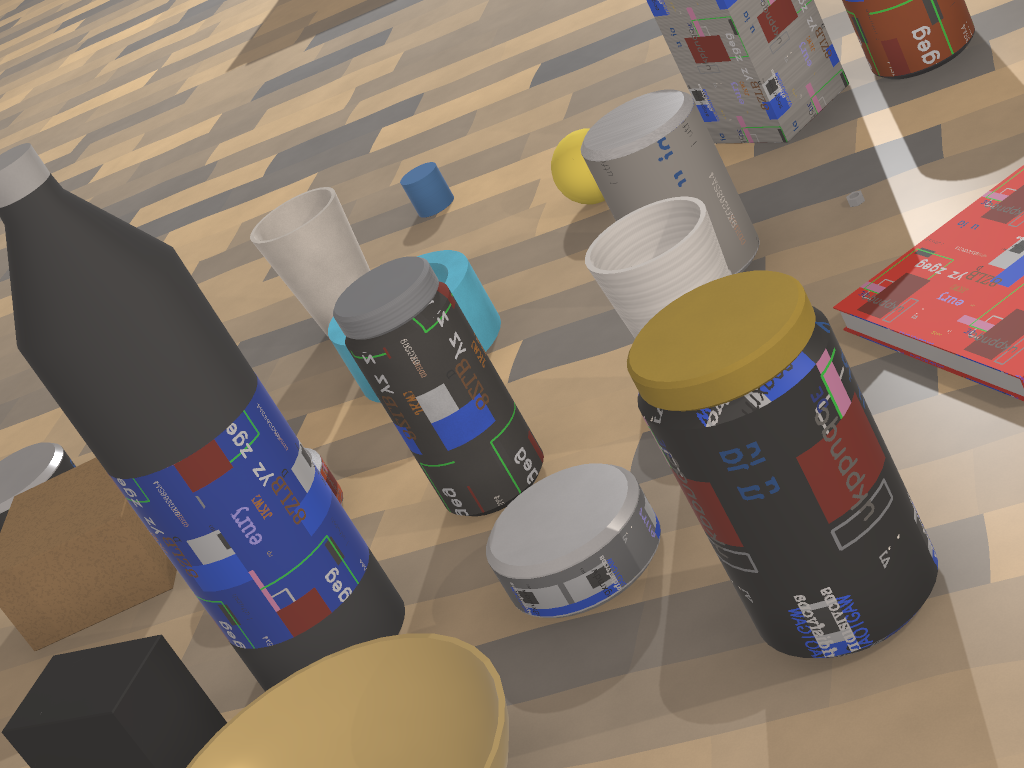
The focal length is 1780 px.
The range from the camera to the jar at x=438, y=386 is 94.8 cm.
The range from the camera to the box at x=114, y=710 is 87.3 cm.
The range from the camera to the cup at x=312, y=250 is 124.8 cm.
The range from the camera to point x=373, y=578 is 92.9 cm.
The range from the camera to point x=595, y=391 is 105.2 cm.
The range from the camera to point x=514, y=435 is 98.0 cm.
